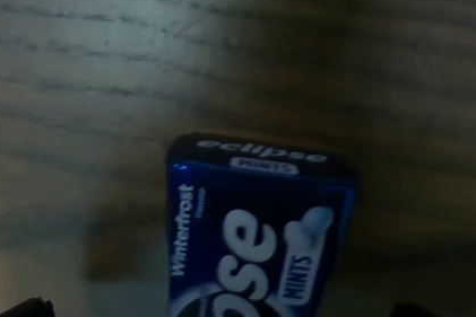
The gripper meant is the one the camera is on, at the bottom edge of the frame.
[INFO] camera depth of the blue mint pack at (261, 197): 7.1 cm.
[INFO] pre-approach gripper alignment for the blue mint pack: 0.7 cm right and 3.9 cm up.
